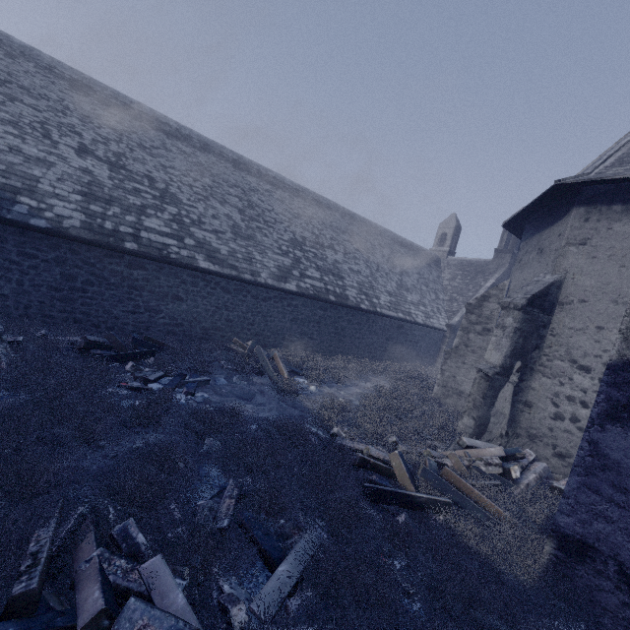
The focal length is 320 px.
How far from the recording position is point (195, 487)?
3.86 m

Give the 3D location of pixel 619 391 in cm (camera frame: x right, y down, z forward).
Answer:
(374, 94, 387)

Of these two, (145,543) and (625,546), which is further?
(625,546)

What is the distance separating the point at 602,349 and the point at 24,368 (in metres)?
12.0

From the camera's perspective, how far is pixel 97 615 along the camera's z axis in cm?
211

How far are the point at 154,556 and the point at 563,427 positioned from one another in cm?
877

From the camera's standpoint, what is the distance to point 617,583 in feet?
11.8

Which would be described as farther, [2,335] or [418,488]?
[2,335]

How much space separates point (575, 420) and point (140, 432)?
9.26 meters

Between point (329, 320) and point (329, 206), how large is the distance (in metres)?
9.53

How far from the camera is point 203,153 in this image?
15.1 meters

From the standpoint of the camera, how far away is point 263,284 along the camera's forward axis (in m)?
11.8

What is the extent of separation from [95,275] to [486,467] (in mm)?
10830

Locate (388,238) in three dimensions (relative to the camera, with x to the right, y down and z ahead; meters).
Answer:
(5.46, -5.68, 23.47)

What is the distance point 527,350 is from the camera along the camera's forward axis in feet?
26.2

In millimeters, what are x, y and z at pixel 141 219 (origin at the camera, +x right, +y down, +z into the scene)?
(-5524, -3052, 10016)

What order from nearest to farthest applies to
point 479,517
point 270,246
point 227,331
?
1. point 479,517
2. point 227,331
3. point 270,246

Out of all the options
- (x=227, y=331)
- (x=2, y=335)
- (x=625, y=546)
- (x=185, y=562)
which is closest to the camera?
(x=185, y=562)

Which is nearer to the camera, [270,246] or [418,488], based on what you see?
[418,488]

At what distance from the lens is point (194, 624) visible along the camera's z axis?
7.75ft

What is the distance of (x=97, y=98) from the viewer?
41.2 feet

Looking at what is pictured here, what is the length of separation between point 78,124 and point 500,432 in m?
16.4

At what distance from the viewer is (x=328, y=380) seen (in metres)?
11.5
